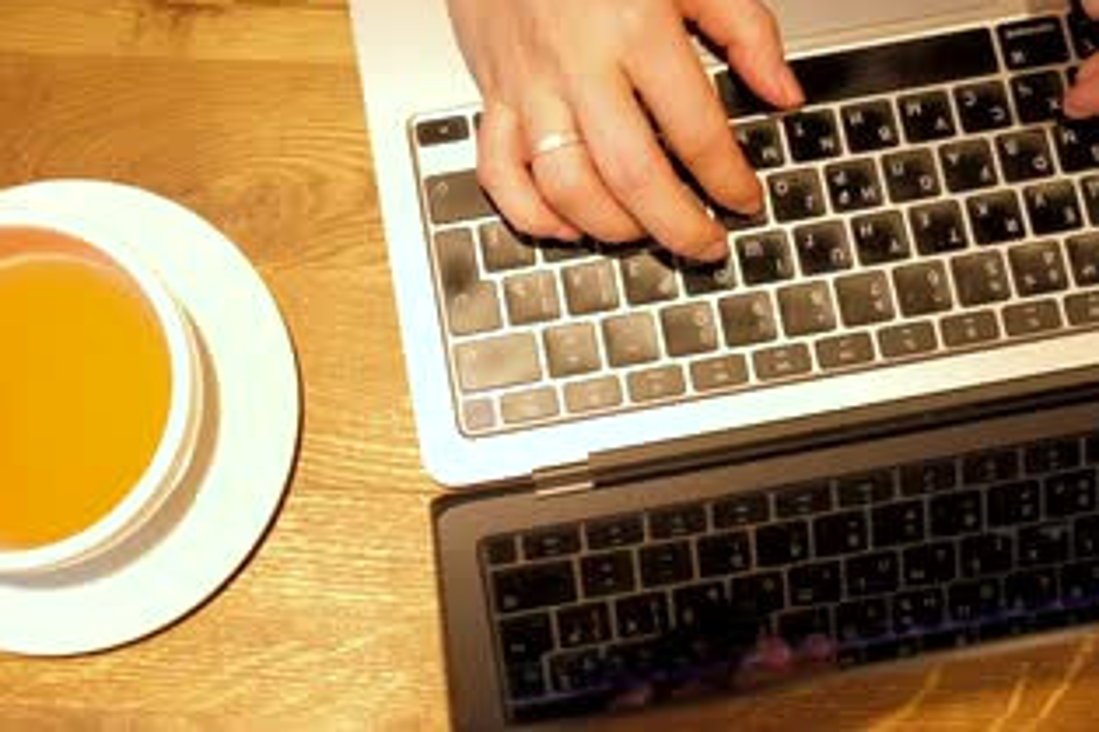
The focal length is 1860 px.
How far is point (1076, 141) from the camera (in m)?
0.616
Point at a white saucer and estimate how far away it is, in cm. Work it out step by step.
Location: (204, 492)
Edges: (8, 649), (253, 271)
Apparent size = √((253 − 8)² + (649 − 271)²) = 450 px
True size ≈ 14.5 cm
Distance from the camera = focal length × true size ÷ apparent size = 1860 × 14.5 ÷ 450 = 59.9 cm
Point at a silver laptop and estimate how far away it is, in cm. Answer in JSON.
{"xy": [852, 176], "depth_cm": 61.5}
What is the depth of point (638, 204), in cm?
59.7
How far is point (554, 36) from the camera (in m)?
0.615
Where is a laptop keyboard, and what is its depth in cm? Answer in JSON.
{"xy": [876, 232], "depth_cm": 61.1}
